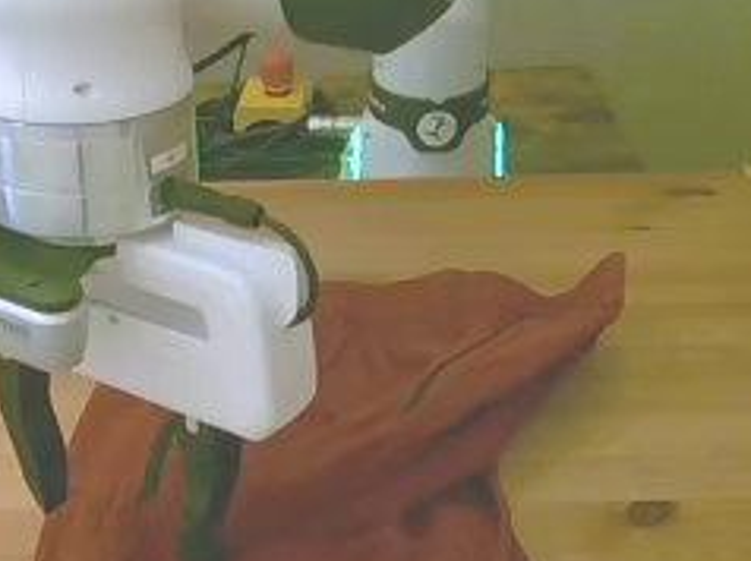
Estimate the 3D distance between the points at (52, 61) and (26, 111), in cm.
2.2
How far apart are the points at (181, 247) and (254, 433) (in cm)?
7.8
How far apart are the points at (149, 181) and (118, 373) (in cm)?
9.0
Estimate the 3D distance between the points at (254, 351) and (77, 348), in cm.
9.7
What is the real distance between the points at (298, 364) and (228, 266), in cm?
5.3
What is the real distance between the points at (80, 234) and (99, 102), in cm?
5.3
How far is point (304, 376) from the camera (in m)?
0.49
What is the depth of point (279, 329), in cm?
47.2
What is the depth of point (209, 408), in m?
0.49
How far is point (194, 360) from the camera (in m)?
0.48
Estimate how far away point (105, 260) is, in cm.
49.1
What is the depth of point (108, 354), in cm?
51.5
